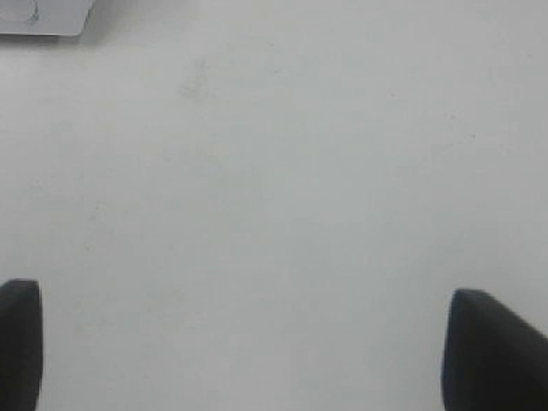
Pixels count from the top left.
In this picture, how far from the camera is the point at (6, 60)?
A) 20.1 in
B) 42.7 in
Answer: A) 20.1 in
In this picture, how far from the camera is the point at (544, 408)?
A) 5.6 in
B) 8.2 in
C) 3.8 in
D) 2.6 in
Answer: C) 3.8 in
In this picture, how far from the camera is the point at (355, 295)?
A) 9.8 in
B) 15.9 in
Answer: B) 15.9 in
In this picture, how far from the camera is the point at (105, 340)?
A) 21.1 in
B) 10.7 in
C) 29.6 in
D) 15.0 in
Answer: D) 15.0 in
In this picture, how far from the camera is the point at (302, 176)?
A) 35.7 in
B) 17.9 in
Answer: B) 17.9 in
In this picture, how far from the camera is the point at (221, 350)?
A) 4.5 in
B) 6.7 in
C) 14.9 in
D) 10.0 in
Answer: C) 14.9 in
